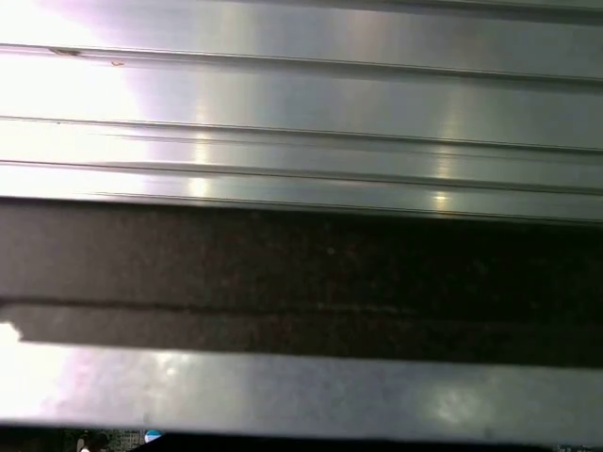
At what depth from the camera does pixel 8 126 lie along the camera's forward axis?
0.681 ft

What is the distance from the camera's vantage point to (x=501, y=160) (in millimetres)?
220

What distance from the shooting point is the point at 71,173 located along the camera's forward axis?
21.5cm

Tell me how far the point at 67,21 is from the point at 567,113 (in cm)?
28.2

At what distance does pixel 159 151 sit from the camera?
8.33 inches

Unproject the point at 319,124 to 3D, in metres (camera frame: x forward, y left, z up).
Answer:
(0.209, -0.010, 0.060)

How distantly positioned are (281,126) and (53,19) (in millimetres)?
136

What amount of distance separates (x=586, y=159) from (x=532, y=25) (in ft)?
0.272

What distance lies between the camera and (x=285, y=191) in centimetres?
22.0

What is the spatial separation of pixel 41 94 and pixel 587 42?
30.4cm

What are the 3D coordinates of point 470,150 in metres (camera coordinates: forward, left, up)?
(0.213, -0.097, 0.047)

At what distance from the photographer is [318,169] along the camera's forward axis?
0.715 feet

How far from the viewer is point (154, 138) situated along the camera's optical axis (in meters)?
0.209

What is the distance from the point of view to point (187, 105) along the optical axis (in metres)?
0.206

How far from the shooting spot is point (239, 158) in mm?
214

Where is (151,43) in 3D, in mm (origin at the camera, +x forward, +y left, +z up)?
(201, 82, 102)

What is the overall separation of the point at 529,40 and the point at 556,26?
0.017 meters

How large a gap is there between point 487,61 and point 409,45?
45 mm
